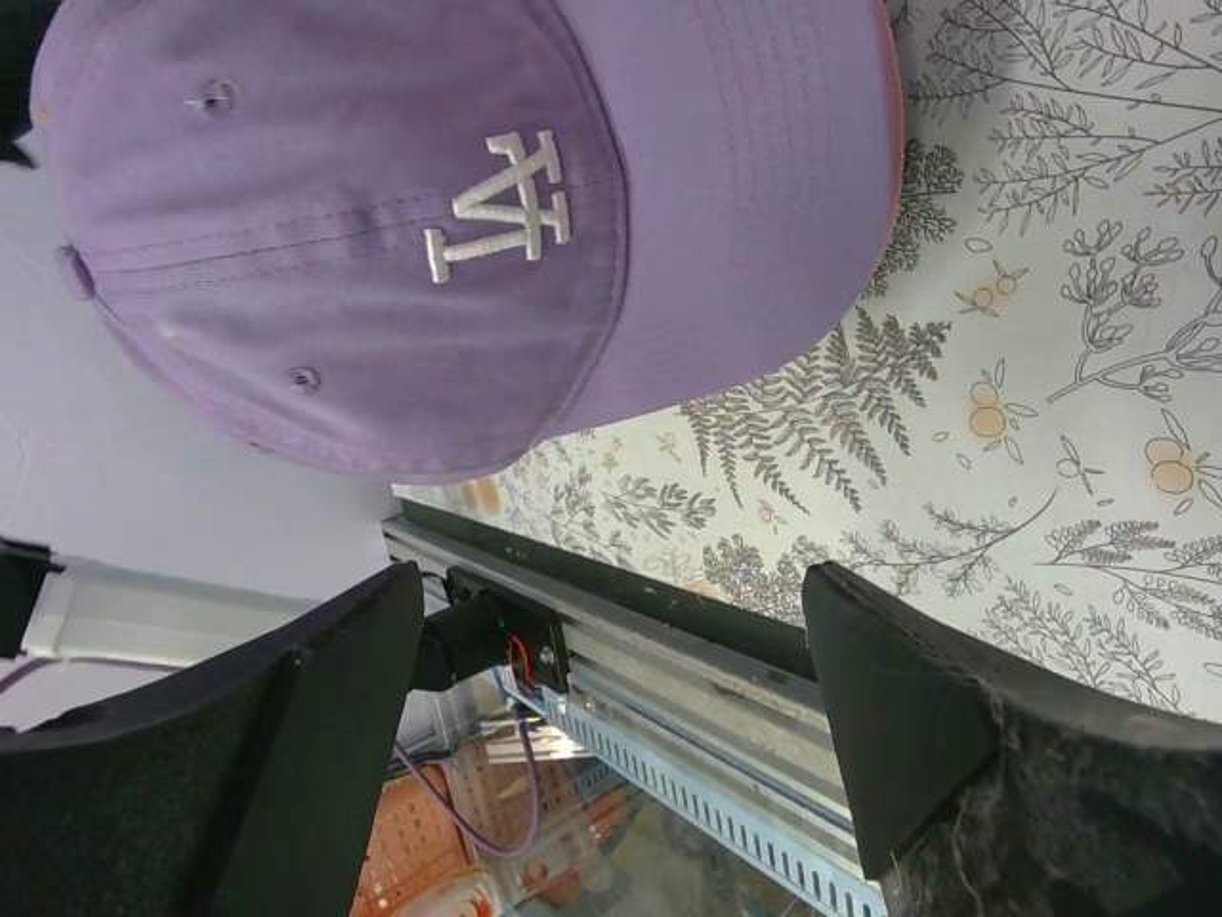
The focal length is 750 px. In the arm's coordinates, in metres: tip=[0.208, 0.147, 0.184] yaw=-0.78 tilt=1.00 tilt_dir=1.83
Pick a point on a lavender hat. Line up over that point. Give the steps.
Lavender hat: pixel (413, 239)
Going straight down, the gripper lands at: (1048, 388)
Gap right in the picture ≈ -0.076 m
Gap up in the picture ≈ 0.054 m
Picture right, in the arm's axes = (cos(yaw), sin(yaw)) = (cos(-0.78), sin(-0.78)) = (0.711, -0.703)
Picture up, in the arm's axes = (-sin(yaw), cos(yaw)) = (0.703, 0.711)
Move = gap right × picture right + gap up × picture up = -0.076 × (0.711, -0.703) + 0.054 × (0.703, 0.711) = (-0.016, 0.092) m
New position = tip + move = (0.208, 0.147) + (-0.016, 0.092) = (0.192, 0.239) m
Length of the move = √((-0.016)² + 0.092²) = 0.093 m
Lined up already (within 0.02 m)? 0.093 ≥ 0.02, so no
